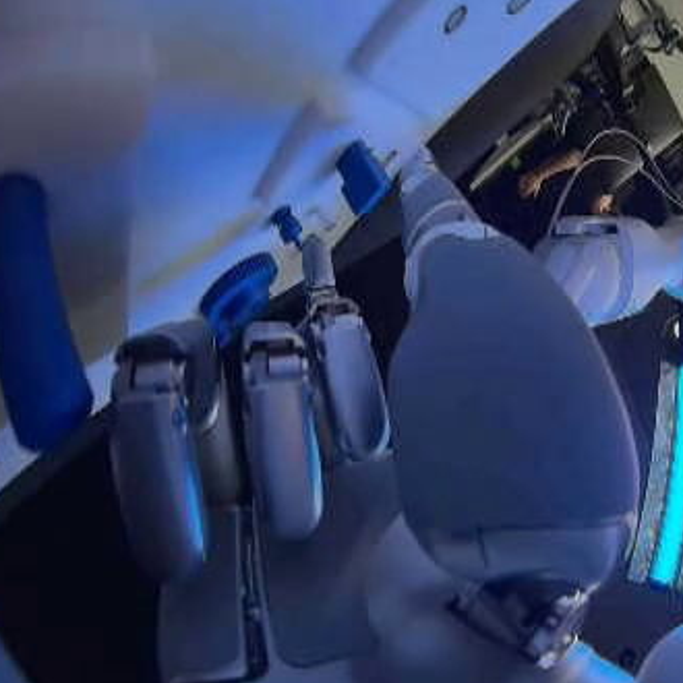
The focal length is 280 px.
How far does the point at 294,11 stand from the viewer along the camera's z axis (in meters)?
0.056

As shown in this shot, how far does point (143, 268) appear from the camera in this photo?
0.105 meters

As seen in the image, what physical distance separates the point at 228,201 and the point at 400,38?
9.1cm

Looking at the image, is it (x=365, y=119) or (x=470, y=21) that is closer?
(x=470, y=21)

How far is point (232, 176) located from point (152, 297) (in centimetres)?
6.8

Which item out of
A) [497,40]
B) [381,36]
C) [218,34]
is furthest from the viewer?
[497,40]

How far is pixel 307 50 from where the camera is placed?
7.1 cm

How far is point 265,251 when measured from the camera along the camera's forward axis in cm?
19.4

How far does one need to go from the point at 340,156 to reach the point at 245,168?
5.8 cm

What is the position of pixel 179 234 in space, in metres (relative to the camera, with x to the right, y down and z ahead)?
(-0.071, -0.034, 0.107)

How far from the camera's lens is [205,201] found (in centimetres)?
10.4

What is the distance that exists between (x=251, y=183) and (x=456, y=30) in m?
0.109

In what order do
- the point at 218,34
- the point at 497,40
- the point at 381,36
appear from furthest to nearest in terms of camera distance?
1. the point at 497,40
2. the point at 381,36
3. the point at 218,34

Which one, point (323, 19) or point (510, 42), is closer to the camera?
point (323, 19)

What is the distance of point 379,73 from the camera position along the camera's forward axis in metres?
0.089

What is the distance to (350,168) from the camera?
0.136m

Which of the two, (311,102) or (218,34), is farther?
(311,102)

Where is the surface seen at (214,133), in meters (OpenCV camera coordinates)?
(-0.044, -0.053, 0.078)

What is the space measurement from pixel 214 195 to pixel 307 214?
92mm

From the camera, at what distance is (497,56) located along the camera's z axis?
0.413 feet

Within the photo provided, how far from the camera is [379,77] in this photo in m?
0.092

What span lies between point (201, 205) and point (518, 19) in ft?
0.619

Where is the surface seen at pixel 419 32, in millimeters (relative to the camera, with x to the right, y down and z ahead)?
(26, -94, 76)
